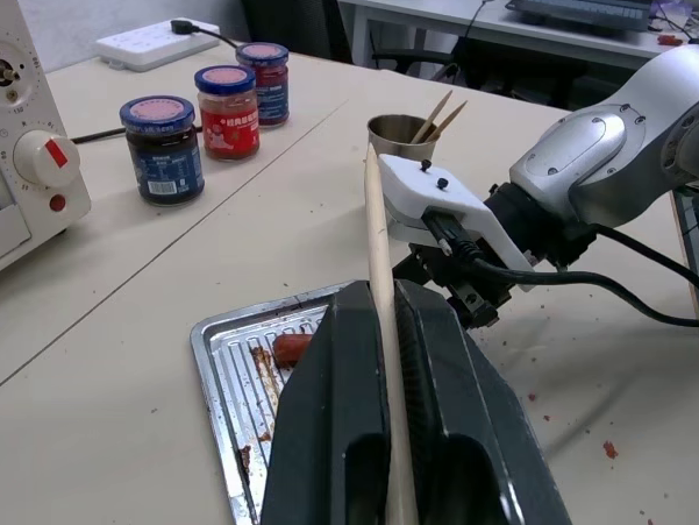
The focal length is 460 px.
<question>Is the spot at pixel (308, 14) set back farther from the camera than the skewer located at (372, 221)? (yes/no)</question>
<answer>yes</answer>
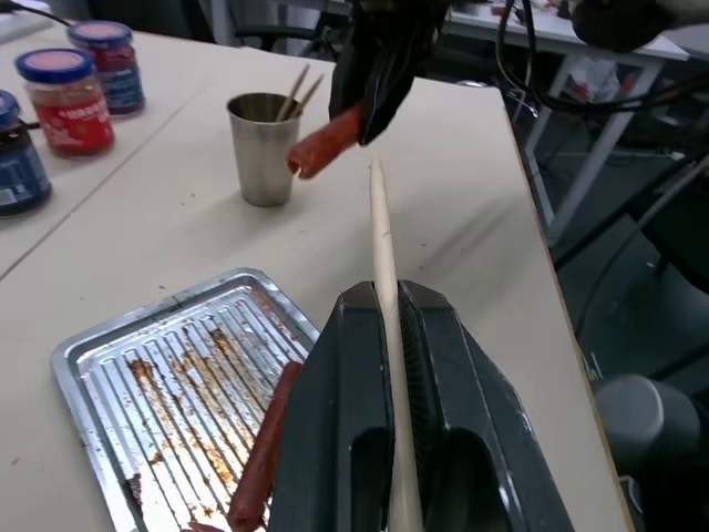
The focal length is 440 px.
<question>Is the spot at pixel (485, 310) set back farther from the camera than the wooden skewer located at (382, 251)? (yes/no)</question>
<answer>yes</answer>
